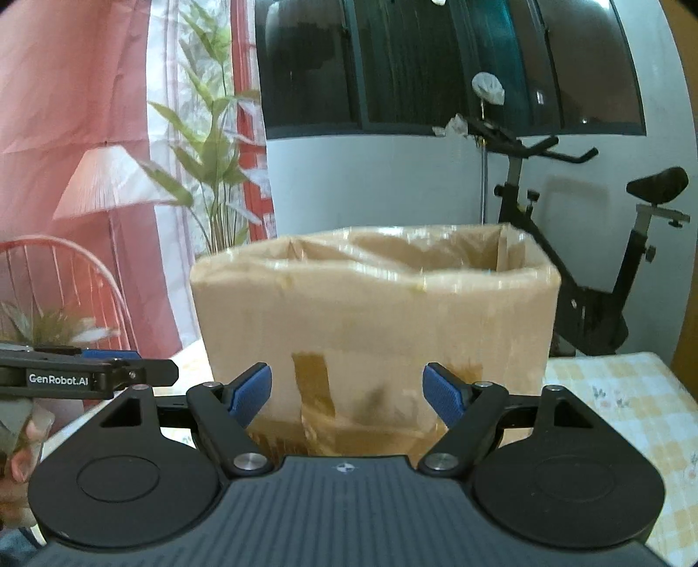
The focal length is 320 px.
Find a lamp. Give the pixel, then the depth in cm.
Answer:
[109,183], 45.0 cm

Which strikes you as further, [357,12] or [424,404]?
[357,12]

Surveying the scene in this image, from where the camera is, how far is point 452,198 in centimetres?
148.6

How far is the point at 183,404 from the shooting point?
80 mm

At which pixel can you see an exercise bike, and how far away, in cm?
[597,314], 88.2 cm

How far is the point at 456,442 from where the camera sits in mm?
63

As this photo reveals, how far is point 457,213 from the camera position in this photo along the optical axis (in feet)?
4.965

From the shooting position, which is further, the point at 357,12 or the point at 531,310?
the point at 357,12

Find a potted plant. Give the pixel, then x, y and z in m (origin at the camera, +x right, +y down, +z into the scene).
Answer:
(214, 175), at (-0.309, -0.266, 0.685)

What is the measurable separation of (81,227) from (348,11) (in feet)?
4.878

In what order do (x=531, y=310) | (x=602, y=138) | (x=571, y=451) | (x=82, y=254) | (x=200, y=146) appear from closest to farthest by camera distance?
(x=571, y=451)
(x=531, y=310)
(x=82, y=254)
(x=200, y=146)
(x=602, y=138)

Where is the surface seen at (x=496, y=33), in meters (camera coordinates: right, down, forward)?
(0.861, -1.471, 1.293)

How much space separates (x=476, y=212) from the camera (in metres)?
1.562

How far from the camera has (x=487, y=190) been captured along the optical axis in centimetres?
153.8

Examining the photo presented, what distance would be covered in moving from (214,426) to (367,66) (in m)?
1.654

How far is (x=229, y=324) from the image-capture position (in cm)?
25.6

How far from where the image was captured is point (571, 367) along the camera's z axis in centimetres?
41.0

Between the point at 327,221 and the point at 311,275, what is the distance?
41.93 inches

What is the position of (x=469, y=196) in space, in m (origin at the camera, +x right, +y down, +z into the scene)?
(0.620, -0.468, 1.525)

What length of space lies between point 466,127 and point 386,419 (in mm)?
1627
